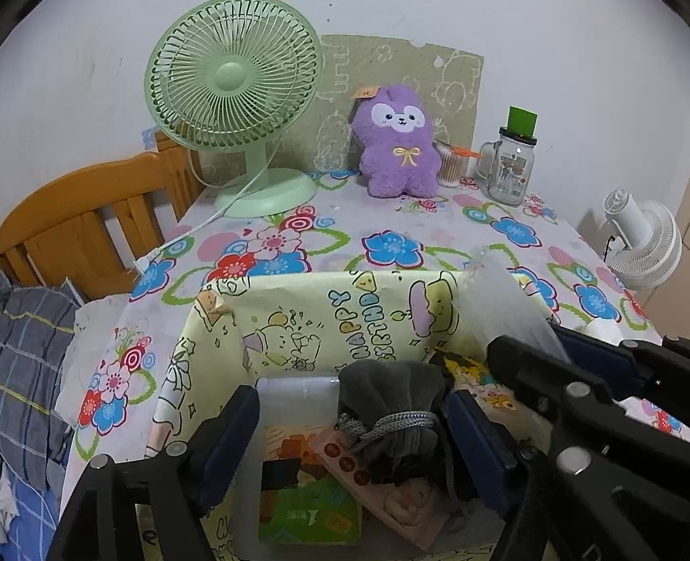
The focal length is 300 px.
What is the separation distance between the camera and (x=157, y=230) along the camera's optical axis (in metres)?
0.584

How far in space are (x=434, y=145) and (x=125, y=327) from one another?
1.893 ft

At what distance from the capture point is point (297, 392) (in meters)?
0.195

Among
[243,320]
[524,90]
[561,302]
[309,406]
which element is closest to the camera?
[243,320]

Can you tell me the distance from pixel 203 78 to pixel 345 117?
316 mm

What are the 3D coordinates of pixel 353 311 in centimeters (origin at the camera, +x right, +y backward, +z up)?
(0.5, -16.5, -1.7)

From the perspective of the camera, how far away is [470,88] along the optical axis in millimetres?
470

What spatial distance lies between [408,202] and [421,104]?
0.202 metres

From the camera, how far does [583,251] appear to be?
384 mm

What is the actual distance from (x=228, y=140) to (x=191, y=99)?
77 mm

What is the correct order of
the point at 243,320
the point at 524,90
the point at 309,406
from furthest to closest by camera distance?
the point at 524,90
the point at 309,406
the point at 243,320

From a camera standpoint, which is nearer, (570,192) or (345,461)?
(345,461)

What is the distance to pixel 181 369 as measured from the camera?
11.2 centimetres

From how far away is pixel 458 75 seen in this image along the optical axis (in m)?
0.452

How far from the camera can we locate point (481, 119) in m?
0.512

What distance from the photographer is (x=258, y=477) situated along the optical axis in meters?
0.138

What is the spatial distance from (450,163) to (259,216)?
1.155 ft

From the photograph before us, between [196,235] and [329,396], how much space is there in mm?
318

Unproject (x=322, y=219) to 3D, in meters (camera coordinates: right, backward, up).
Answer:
(-0.031, -0.409, 0.086)

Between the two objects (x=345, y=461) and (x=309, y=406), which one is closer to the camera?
(x=345, y=461)

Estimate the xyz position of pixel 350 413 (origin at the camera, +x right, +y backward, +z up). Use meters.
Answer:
(0.002, -0.128, -0.062)

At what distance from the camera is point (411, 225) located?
40.0 centimetres

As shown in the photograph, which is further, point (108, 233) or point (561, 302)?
point (108, 233)
